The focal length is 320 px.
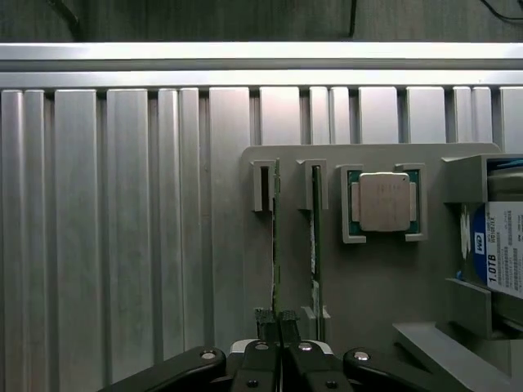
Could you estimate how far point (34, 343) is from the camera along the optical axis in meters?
0.241

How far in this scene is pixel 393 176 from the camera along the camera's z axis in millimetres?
234

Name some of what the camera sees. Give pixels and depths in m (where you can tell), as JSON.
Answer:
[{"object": "slotted grey holder", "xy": [383, 282], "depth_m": 0.248}, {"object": "ram", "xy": [277, 237]}]

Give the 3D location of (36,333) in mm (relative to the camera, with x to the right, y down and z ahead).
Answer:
(-170, 102, 241)

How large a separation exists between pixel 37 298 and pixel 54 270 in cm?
2.4

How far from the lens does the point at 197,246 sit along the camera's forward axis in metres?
0.248

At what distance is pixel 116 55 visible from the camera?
0.248m

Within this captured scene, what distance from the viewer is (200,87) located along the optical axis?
252 mm

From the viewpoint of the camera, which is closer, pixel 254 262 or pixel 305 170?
pixel 305 170

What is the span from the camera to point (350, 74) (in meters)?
0.257

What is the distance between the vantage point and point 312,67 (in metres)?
0.257

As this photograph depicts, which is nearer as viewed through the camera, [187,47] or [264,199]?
[264,199]

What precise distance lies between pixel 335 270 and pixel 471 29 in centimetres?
134.6

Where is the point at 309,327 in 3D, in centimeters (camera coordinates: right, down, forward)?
(3.4, 9.0, 22.8)

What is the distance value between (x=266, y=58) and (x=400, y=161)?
0.436ft

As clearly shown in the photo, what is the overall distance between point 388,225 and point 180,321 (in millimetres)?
172

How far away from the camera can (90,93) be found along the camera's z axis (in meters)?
0.246
